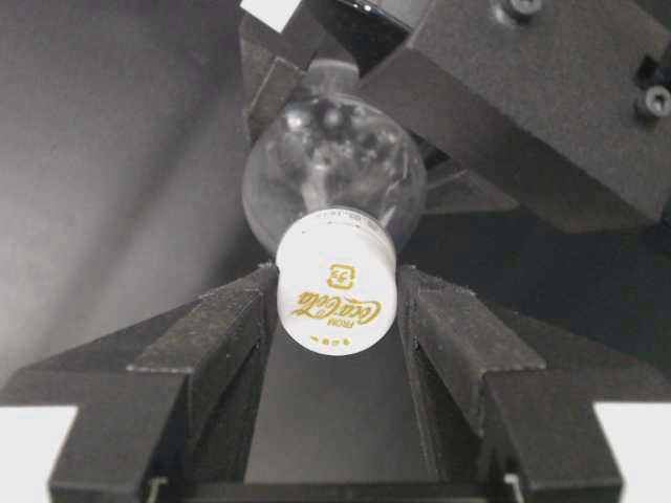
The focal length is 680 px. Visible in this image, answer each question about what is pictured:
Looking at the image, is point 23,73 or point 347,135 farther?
point 23,73

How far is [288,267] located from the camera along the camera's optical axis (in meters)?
0.157

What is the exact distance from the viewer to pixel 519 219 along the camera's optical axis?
1.202ft

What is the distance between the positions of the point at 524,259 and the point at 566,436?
0.308m

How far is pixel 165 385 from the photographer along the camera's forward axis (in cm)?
8.7

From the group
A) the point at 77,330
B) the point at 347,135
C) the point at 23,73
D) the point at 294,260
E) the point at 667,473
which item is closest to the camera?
the point at 667,473

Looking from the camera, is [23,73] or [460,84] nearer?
[460,84]

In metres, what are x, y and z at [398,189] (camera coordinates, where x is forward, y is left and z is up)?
(0.216, -0.022, 0.023)

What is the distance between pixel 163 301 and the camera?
382 mm

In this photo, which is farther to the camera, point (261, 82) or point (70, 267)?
point (70, 267)

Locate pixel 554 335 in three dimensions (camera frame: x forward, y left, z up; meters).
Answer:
(0.102, -0.033, -0.011)

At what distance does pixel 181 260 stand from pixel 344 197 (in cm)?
18.8

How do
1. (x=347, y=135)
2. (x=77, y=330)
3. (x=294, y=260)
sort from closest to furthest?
(x=294, y=260)
(x=347, y=135)
(x=77, y=330)

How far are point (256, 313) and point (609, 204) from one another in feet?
0.226

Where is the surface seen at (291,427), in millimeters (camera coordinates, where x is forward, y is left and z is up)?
(414, 24, -100)

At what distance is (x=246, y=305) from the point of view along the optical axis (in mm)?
125

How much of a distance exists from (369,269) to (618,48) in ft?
0.224

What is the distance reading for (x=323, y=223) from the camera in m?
0.165

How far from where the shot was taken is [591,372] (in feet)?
0.284

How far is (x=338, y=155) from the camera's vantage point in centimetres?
20.9

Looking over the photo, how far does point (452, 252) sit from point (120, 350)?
0.292 m

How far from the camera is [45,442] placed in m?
0.079

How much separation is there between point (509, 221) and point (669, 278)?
0.099 metres
